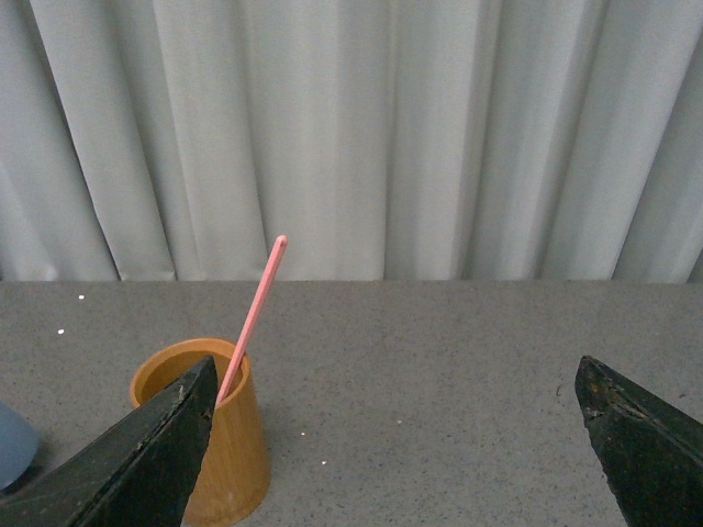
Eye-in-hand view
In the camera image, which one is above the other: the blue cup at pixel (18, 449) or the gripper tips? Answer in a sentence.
The gripper tips appear above the blue cup at pixel (18, 449) in the camera image.
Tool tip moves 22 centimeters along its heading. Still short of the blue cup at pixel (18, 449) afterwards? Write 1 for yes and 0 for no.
0
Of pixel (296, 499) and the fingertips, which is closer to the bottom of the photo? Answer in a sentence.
Pixel (296, 499) is closer to the bottom edge than the fingertips.
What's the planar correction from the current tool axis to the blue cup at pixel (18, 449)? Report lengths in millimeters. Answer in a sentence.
It's 274 millimeters left and 227 millimeters down in the gripper's frame.
